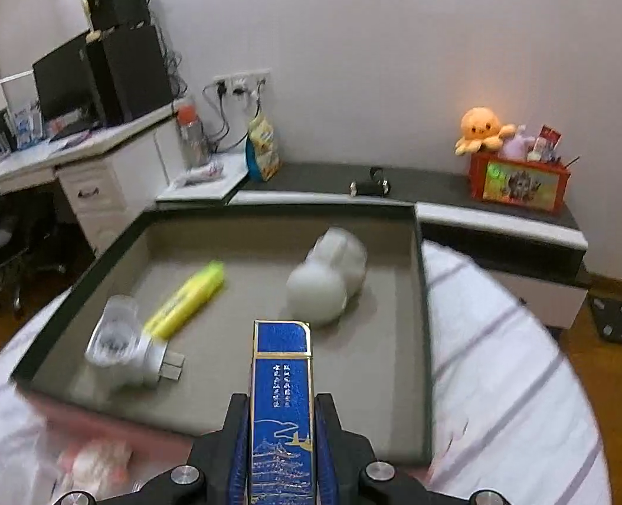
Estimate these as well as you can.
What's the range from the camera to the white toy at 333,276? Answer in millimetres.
265
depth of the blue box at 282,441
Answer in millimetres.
89
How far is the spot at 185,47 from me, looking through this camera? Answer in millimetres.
1268
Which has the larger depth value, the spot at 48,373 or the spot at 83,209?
spot at 83,209
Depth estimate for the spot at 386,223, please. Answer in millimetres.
326
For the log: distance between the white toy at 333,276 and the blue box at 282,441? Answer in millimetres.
180
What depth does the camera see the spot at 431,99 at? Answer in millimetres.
1161
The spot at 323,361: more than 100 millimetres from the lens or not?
Yes
